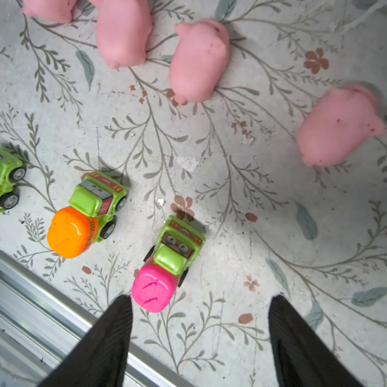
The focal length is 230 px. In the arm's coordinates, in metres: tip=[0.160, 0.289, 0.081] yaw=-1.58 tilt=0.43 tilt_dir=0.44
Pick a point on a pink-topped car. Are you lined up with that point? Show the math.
Pink-topped car: pixel (169, 263)
Spot straight below the gripper: (218, 242)
Gap right in the picture ≈ -0.027 m
Gap up in the picture ≈ -0.004 m
Picture right, in the arm's axes = (cos(yaw), sin(yaw)) = (cos(-1.58), sin(-1.58)) = (-0.009, -1.000)
Picture up, in the arm's axes = (-sin(yaw), cos(yaw)) = (1.000, -0.009)
Move = gap right × picture right + gap up × picture up = -0.027 × (-0.009, -1.000) + (-0.004) × (1.000, -0.009) = (-0.004, 0.027) m
New position = tip + move = (0.160, 0.289) + (-0.004, 0.027) = (0.156, 0.316) m
Distance to move = √((-0.004)² + 0.027²) = 0.027 m
Lined up (within 0.02 m)? 0.027 ≥ 0.02, so no
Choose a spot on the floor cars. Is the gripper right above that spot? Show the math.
Floor cars: pixel (87, 214)
Spot straight below the gripper: (218, 242)
Gap right in the picture ≈ -0.079 m
Gap up in the picture ≈ 0.023 m
Picture right, in the arm's axes = (cos(yaw), sin(yaw)) = (cos(-1.58), sin(-1.58)) = (-0.009, -1.000)
Picture up, in the arm's axes = (-sin(yaw), cos(yaw)) = (1.000, -0.009)
Move = gap right × picture right + gap up × picture up = -0.079 × (-0.009, -1.000) + 0.023 × (1.000, -0.009) = (0.024, 0.079) m
New position = tip + move = (0.160, 0.289) + (0.024, 0.079) = (0.184, 0.368) m
Distance to move = √(0.024² + 0.079²) = 0.083 m
Lined up (within 0.02 m)? 0.083 ≥ 0.02, so no
